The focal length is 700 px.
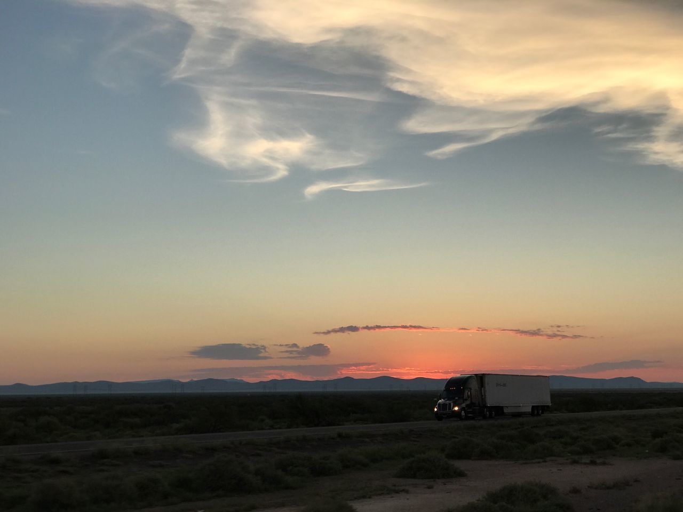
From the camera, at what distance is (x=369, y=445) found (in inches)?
1532

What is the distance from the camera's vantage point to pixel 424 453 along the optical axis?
33938 mm

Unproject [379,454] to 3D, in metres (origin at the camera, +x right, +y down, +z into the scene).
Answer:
(1.84, 9.68, 34.38)

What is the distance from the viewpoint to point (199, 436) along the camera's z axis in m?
40.8

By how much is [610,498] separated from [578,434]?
77.0ft

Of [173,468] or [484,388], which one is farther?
[484,388]

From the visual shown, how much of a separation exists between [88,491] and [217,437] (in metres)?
19.3

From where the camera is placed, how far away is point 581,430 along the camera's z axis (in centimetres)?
4809

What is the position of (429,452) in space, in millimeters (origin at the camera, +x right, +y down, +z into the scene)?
(3966, 8831, 31609)

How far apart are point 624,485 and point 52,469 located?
20645 millimetres

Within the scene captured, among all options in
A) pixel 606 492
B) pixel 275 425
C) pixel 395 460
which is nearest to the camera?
pixel 606 492

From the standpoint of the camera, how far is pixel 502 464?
109ft

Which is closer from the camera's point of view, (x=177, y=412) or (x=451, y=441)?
(x=451, y=441)

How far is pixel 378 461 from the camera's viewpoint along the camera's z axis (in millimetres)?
33438

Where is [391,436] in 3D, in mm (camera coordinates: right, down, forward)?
(3024, 10948, 42656)

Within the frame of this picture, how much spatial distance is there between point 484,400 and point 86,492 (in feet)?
145

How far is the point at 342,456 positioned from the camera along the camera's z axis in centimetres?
3189

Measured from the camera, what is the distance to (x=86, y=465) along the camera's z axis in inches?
1080

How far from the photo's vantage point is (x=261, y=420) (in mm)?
58562

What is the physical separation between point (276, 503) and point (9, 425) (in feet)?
98.7

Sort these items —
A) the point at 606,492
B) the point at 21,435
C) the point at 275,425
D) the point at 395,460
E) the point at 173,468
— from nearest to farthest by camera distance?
the point at 606,492 < the point at 173,468 < the point at 395,460 < the point at 21,435 < the point at 275,425

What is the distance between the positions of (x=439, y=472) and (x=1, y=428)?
28.4 m
